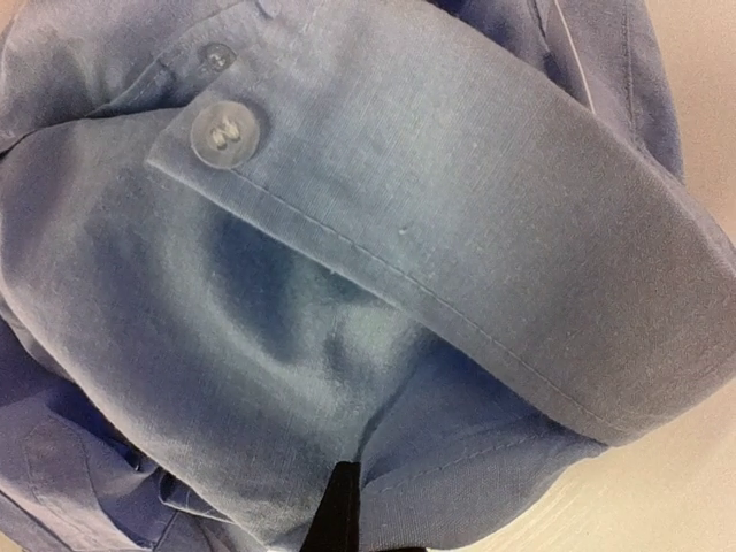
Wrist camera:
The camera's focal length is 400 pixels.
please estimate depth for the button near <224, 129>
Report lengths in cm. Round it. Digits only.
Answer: 8
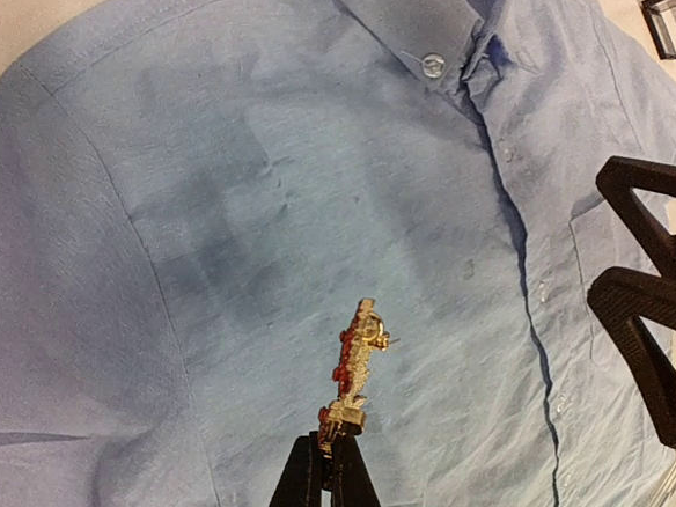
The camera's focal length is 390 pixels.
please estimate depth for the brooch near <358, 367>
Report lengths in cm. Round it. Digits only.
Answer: 10
